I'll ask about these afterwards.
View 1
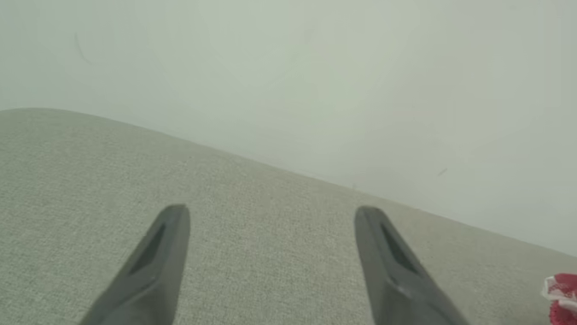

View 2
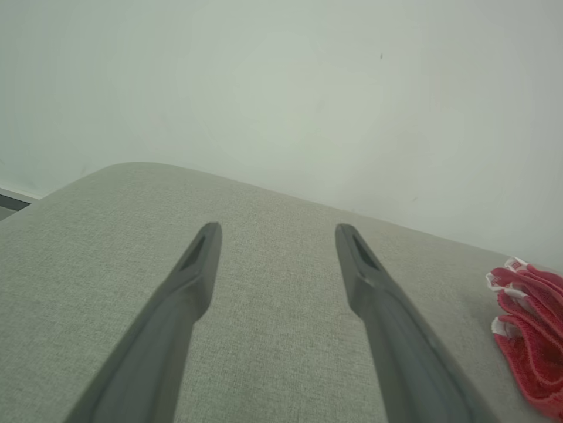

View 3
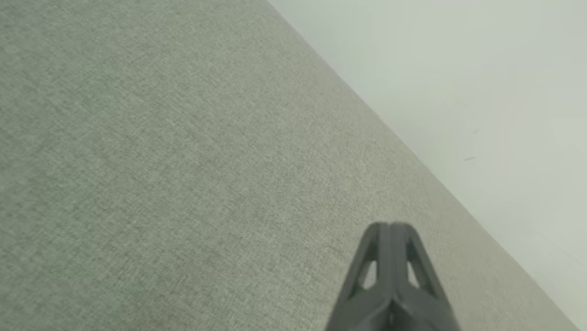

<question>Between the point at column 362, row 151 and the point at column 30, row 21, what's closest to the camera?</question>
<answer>The point at column 30, row 21.</answer>
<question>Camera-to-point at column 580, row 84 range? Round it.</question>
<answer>55 cm.</answer>
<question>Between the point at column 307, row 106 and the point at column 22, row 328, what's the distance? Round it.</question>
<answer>24 cm.</answer>
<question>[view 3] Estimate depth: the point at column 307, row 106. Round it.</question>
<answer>34 cm.</answer>
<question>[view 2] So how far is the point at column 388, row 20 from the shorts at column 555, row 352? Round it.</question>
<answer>55 cm.</answer>
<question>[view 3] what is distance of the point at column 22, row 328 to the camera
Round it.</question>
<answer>14 cm.</answer>
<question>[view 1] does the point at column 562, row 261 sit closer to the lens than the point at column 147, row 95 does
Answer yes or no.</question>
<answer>Yes.</answer>
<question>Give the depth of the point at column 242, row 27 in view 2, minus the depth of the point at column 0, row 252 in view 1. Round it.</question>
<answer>31 cm.</answer>
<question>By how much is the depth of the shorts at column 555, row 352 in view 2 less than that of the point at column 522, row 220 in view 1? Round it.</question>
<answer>48 cm.</answer>
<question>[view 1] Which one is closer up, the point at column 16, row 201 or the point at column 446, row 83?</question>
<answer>The point at column 16, row 201.</answer>
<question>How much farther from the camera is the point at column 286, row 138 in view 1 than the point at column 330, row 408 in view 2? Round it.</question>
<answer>47 cm.</answer>
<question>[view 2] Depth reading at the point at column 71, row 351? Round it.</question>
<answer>18 cm.</answer>
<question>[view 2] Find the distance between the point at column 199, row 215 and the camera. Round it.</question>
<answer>35 cm.</answer>
